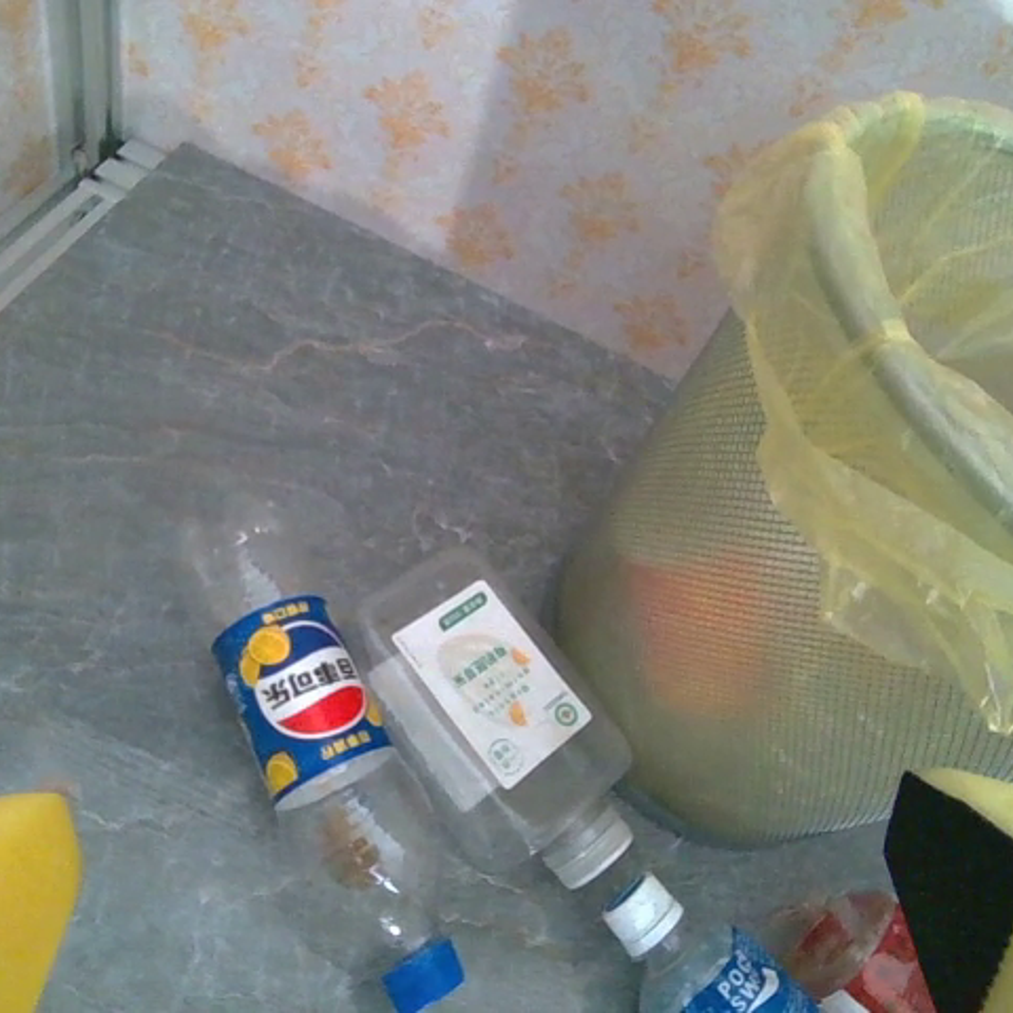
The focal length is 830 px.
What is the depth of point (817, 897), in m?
0.440
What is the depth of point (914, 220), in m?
0.371
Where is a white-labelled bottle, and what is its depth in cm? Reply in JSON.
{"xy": [490, 708], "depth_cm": 38.3}
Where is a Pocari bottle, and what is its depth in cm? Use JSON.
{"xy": [722, 976], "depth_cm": 34.2}
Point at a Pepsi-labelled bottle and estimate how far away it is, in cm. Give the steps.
Pixel: (300, 708)
Endpoints: (262, 777), (386, 735)
Apparent size = sqrt((386 - 262)^2 + (777 - 735)^2) = 131 px
Physical size ≈ 5.4 cm
Distance from the camera = focal length * physical size / apparent size = 830 * 5.4 / 131 = 34.2 cm
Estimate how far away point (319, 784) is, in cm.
34.0
